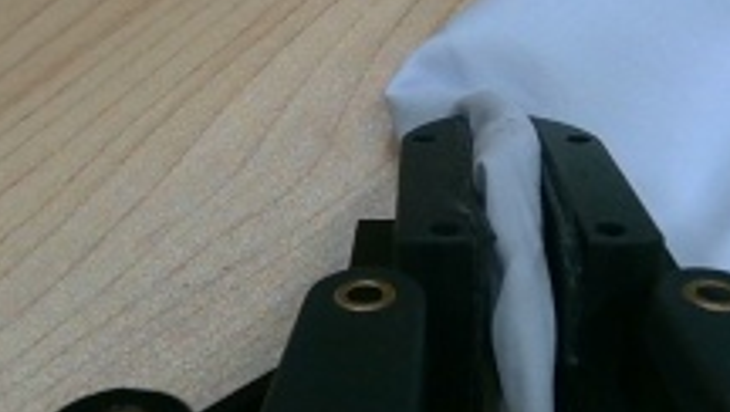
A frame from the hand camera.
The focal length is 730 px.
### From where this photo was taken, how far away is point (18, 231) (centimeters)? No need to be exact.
Its depth is about 11 cm.

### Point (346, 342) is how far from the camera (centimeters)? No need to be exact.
Around 7 cm.

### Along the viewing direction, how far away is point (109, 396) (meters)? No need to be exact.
Roughly 0.07 m.

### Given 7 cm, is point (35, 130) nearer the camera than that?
no

